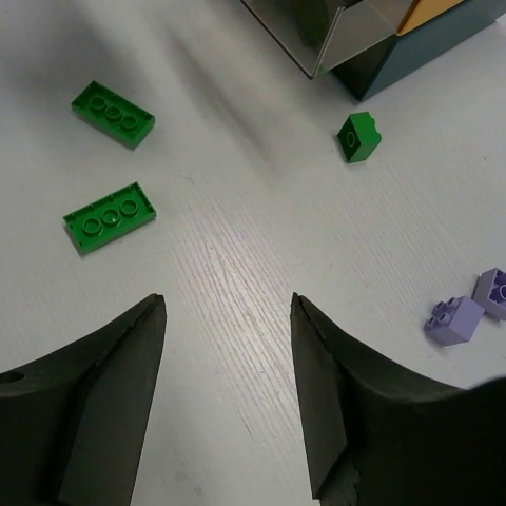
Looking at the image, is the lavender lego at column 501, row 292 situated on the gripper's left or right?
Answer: Right
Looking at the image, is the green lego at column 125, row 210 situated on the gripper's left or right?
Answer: Left
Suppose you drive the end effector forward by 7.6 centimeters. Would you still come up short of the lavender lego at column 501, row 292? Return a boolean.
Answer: True
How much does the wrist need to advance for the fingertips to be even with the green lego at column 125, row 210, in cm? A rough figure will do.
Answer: 16 centimeters
